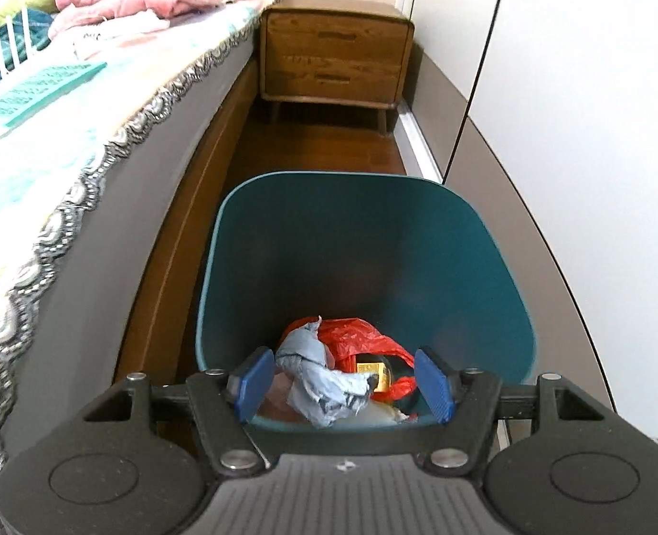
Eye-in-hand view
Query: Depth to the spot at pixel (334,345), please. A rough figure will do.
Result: Around 44 cm.
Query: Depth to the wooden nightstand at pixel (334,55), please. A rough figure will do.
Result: Estimated at 102 cm.
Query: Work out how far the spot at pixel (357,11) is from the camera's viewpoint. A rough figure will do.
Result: Roughly 92 cm from the viewpoint.
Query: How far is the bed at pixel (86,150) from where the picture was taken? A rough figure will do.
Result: 30 cm, roughly.
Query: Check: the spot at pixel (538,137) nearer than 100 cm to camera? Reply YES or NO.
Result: YES.
